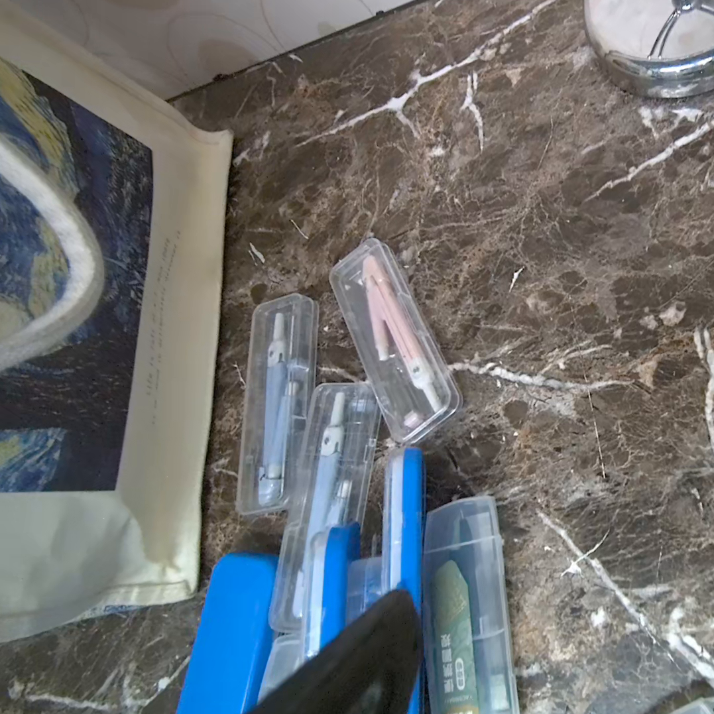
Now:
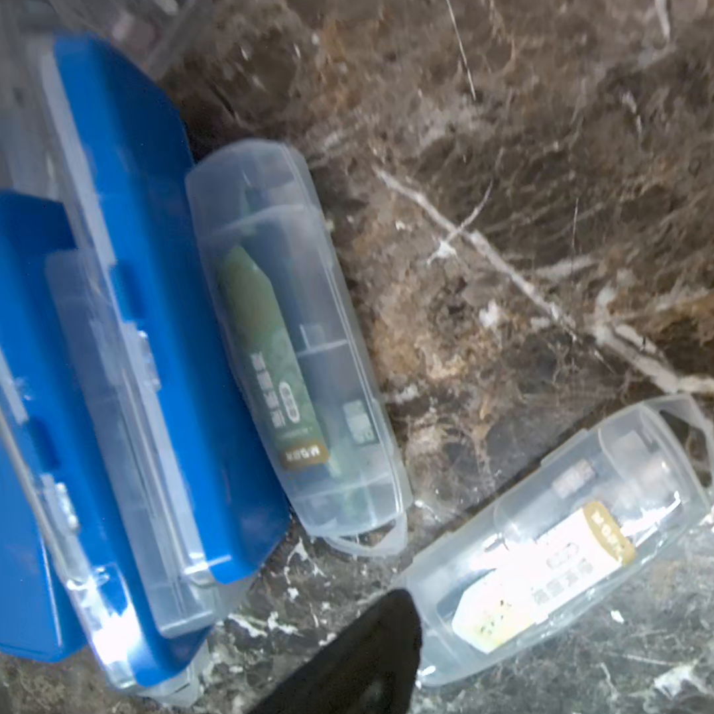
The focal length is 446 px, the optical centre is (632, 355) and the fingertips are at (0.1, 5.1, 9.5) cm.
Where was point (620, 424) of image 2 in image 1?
out of view
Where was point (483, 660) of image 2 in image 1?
out of view
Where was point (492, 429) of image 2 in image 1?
[589, 707]
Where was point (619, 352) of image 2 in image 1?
[685, 656]
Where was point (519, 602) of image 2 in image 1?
out of view
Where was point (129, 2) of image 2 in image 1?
[416, 405]
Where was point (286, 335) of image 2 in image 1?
[469, 624]
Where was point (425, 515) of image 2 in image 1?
out of view
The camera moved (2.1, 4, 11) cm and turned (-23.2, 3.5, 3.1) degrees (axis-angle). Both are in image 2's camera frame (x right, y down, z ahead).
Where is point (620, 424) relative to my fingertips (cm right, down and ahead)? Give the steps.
Match in image 1: out of view, so can't triangulate
Depth ≈ 14.2 cm
Right of the camera = (x - centre x) * depth / focal length = (620 - 632) * 14.2 / 446 = -0.4 cm
Down from the camera = (y - centre y) * depth / focal length = (424 - 355) * 14.2 / 446 = 2.2 cm
Offset = (right, down, depth) - fingertips = (-0.4, 2.2, 14.2) - (0.1, 5.1, 9.5) = (-0.5, -2.9, 4.7) cm
If I closed now, would that point be between the fingertips? no
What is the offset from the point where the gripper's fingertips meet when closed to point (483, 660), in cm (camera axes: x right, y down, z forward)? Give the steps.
Match in image 1: out of view, so can't triangulate
Depth ≈ 16.1 cm
Right of the camera ≈ -5.4 cm
Down from the camera ≈ 10.3 cm
Offset = (right, down, depth) - fingertips = (-5.4, 10.3, 16.1) - (0.1, 5.1, 9.5) = (-5.5, 5.2, 6.6) cm
If I closed now, would that point be between the fingertips? no
